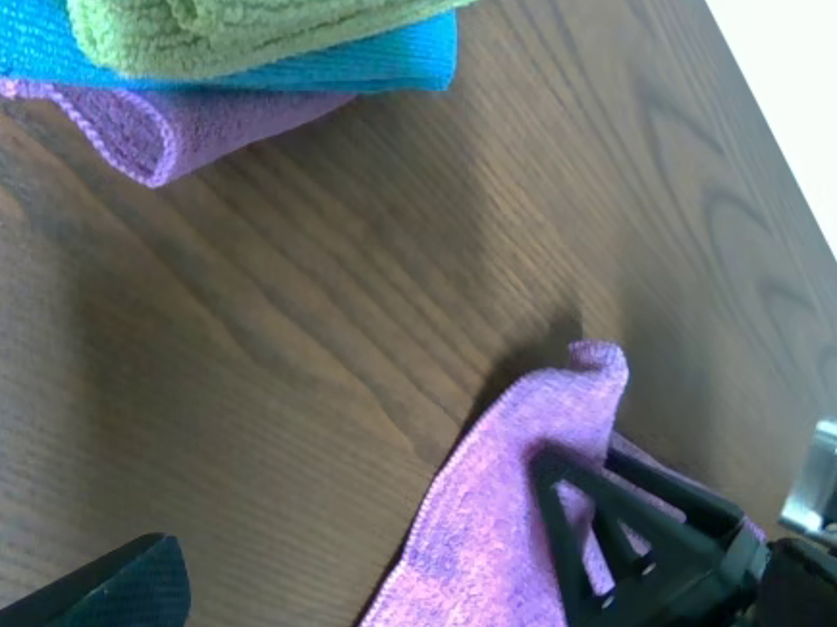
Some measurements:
(1) Left of the end effector or right of it, where's the purple cloth @ x=161, y=132?
A) left
B) right
Solution: A
(2) How far does the camera sit from the purple cloth @ x=161, y=132?
A) 344 millimeters
B) 165 millimeters
Solution: B
(3) Vertically, in the gripper's view, how far is the purple cloth @ x=161, y=132 from the jaws' center line?
A) up 51 millimeters
B) down 51 millimeters
Solution: A
